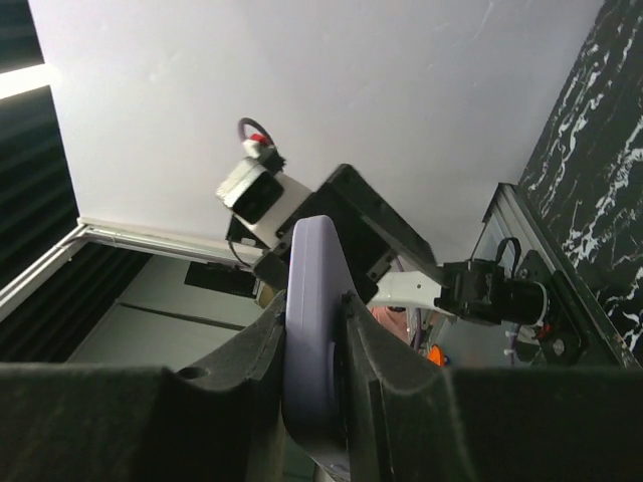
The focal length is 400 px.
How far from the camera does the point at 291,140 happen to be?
0.785m

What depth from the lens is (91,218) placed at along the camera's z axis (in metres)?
0.962

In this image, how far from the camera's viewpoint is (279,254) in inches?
12.53

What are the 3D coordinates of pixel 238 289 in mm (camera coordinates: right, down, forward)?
(-230, 123, 1088)

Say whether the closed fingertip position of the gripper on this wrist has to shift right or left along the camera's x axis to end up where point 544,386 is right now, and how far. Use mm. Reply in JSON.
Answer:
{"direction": "right", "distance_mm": 20}

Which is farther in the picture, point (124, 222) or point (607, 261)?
point (124, 222)

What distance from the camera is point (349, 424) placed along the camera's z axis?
0.325 feet

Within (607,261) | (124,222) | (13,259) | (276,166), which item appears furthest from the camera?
(13,259)

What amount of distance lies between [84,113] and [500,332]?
3.010 feet

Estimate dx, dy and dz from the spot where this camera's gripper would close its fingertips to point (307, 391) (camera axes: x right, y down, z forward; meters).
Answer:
(-0.002, 0.016, -0.054)

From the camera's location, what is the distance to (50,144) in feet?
8.095

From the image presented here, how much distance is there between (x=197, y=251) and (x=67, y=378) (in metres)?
0.938

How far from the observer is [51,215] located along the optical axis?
2572 millimetres

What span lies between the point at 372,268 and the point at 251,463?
28.5 centimetres

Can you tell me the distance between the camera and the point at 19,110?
2.236 m

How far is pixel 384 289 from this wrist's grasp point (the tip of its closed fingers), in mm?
486

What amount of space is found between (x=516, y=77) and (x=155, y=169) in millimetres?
736

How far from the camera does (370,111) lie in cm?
73.4

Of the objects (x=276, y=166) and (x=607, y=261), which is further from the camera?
(x=607, y=261)

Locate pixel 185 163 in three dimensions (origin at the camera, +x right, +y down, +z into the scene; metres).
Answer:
(-0.294, -0.176, 0.845)

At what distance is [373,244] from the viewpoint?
34.1cm

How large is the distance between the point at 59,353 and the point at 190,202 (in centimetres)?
265.4

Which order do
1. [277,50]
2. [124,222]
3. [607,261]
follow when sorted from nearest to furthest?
[607,261] → [277,50] → [124,222]

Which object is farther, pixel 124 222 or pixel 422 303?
pixel 124 222

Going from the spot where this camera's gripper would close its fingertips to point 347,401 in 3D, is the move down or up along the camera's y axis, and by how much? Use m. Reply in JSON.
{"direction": "down", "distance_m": 0.021}

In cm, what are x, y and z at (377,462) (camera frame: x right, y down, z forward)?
(0.9, 3.7, 6.6)

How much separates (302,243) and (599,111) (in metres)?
0.563
